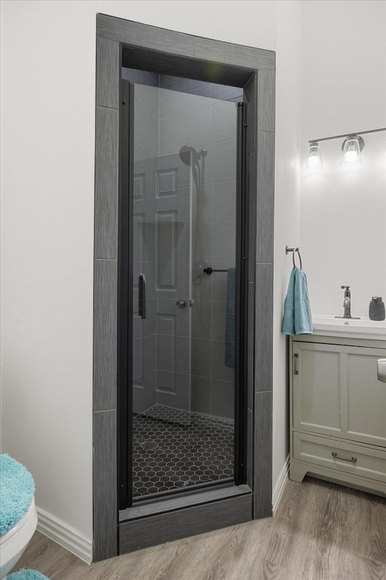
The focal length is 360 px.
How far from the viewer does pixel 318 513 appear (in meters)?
1.80

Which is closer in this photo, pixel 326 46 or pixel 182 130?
pixel 182 130

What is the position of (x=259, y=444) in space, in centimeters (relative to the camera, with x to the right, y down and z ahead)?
(31, 73, 171)

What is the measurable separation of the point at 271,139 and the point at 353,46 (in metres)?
1.19

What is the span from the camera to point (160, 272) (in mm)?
1824

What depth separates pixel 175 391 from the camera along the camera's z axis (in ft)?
6.32

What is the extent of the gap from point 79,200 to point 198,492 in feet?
4.58

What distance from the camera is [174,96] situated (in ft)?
5.69

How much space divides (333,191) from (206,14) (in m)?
1.28

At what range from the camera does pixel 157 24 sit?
1.48 metres

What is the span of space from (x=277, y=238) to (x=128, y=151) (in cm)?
82

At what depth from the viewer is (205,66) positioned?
5.23 ft

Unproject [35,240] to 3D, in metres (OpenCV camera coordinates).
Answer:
(-0.67, -0.21, 1.53)

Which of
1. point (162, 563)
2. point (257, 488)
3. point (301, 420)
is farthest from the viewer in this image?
point (301, 420)

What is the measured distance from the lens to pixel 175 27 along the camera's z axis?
1502 millimetres

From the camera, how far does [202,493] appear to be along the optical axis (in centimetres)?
167

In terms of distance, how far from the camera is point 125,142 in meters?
1.51

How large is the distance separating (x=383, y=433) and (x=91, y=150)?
75.6 inches

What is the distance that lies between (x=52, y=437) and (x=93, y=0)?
5.72 feet

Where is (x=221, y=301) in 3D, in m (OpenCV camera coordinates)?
(0.15, 0.06, 1.83)

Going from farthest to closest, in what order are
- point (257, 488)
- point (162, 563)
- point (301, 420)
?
point (301, 420)
point (257, 488)
point (162, 563)

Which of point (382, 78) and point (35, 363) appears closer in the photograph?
point (35, 363)

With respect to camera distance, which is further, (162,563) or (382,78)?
(382,78)
